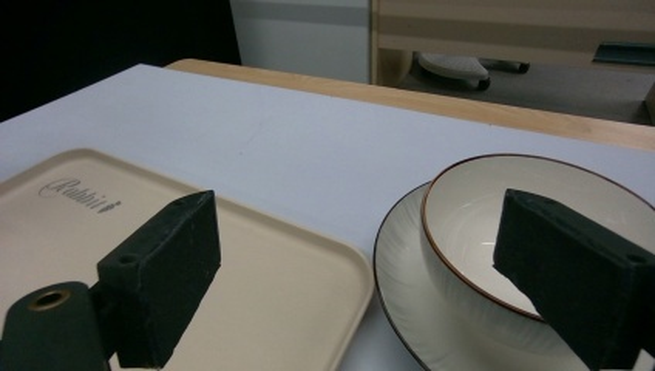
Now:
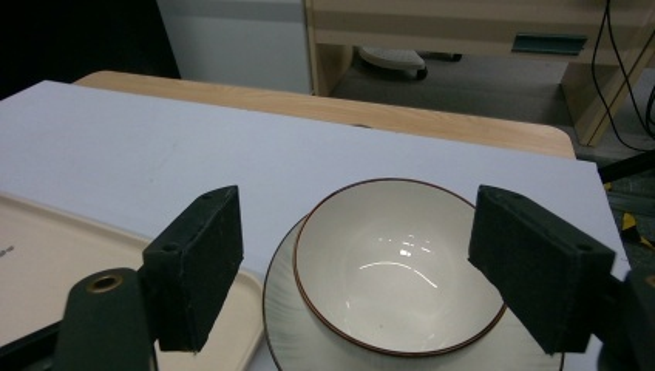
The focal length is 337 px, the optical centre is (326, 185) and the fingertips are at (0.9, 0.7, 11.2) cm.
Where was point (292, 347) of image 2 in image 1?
[405, 319]
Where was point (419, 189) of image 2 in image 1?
[551, 167]
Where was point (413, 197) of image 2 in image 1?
[543, 174]
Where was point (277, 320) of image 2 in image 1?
[389, 291]
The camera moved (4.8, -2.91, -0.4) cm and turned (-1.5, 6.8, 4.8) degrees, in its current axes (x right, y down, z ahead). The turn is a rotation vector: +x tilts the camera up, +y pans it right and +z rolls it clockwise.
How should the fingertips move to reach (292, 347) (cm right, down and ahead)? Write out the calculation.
In image 1: (405, 319)
Lens distortion: small
Without the rotation = (405, 319) rotated by (1.5, -6.8, -4.8) degrees = (373, 301)
Shift in x = 373 - 292 = 81 px
Pixels from centre = 373 - 326 = 47 px
Depth = (focal length · move right - pixels from centre · move ahead) / shift = (337 · 4.8 - 47 · (-0.4)) / 81 = (1617.6 - (-18.8)) / 81 = 1636.4 / 81 = 20.2 cm
Right of the camera = (x - centre x) · depth / focal length = (292 - 326) · 20.2 / 337 = -2.0 cm
Down from the camera = (y - centre y) · depth / focal length = (347 - 185) · 20.2 / 337 = 9.7 cm
From the fingertips = (right, down, depth) - fingertips = (-2.0, 9.7, 20.2) - (0.9, 0.7, 11.2) = (-2.9, 9.0, 9.0) cm
Would closing now pinch that exact spot? no
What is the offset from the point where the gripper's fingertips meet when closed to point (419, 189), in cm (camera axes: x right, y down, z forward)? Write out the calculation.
In image 1: (551, 167)
Lens distortion: small
Without the rotation = (551, 167) rotated by (1.5, -6.8, -4.8) degrees = (495, 144)
Shift in x = 495 - 419 = 76 px
Pixels from centre = 495 - 326 = 169 px
Depth = (focal length · move right - pixels from centre · move ahead) / shift = (337 · 4.8 - 169 · (-0.4)) / 76 = (1617.6 - (-67.6)) / 76 = 1685.2 / 76 = 22.2 cm
Right of the camera = (x - centre x) · depth / focal length = (419 - 326) · 22.2 / 337 = 6.1 cm
Down from the camera = (y - centre y) · depth / focal length = (189 - 185) · 22.2 / 337 = 0.3 cm
From the fingertips = (right, down, depth) - fingertips = (6.1, 0.3, 22.2) - (0.9, 0.7, 11.2) = (5.2, -0.4, 11.0) cm
Would closing now pinch that exact spot? no
